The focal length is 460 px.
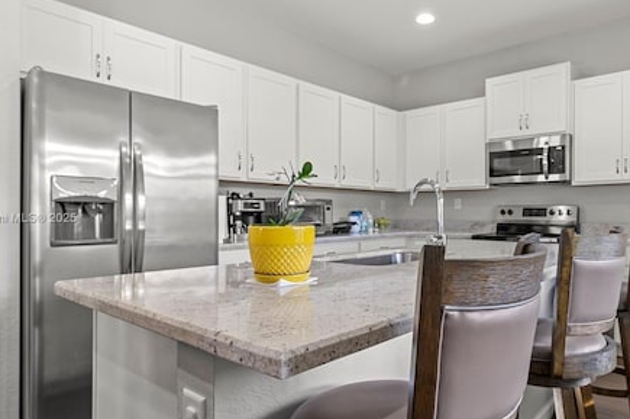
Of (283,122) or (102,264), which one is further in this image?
(283,122)

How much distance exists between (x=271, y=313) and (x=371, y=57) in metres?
4.78

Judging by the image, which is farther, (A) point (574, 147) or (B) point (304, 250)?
(A) point (574, 147)

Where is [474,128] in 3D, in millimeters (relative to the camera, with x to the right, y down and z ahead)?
(1643, -831, 4621)

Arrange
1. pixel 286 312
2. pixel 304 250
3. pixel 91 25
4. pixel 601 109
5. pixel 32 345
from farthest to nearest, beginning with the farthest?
pixel 601 109 > pixel 91 25 > pixel 32 345 > pixel 304 250 > pixel 286 312

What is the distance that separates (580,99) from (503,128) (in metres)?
0.71

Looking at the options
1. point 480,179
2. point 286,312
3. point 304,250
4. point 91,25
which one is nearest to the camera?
point 286,312

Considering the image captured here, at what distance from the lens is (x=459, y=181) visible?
473cm

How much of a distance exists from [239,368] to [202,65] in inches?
116

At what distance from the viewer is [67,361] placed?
227cm

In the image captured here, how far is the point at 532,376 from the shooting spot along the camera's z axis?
1.31 meters

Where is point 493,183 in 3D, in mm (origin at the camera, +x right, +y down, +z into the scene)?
(1777, -258, 4448)

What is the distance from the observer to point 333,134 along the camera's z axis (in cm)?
445

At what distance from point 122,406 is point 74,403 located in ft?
4.39

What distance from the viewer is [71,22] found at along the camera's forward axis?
2.81 m

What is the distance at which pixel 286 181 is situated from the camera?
13.2ft

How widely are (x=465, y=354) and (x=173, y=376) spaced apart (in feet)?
2.08

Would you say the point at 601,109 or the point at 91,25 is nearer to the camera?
the point at 91,25

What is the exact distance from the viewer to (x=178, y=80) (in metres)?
3.31

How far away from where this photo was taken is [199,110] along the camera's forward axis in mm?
2778

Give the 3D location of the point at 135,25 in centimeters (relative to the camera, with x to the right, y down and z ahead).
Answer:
(-130, -135, 355)

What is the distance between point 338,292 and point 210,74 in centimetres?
277

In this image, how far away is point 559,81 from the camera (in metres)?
3.95
